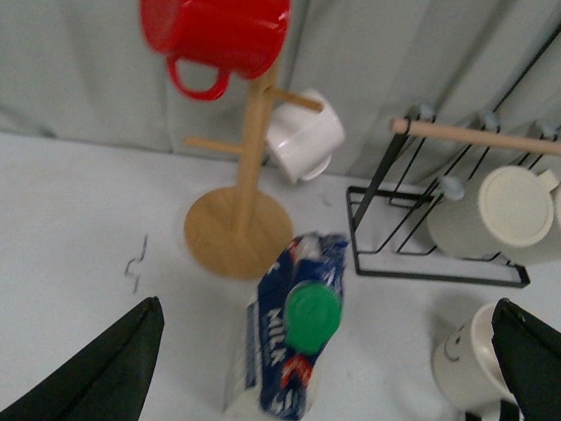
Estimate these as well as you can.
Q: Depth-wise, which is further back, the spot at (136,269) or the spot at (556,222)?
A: spot at (136,269)
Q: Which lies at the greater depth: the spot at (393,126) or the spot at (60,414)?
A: spot at (393,126)
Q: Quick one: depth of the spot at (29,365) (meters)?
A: 0.357
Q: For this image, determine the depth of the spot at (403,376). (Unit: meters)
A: 0.404
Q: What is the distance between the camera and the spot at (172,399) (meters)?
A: 0.359
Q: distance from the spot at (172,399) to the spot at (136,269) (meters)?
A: 0.140
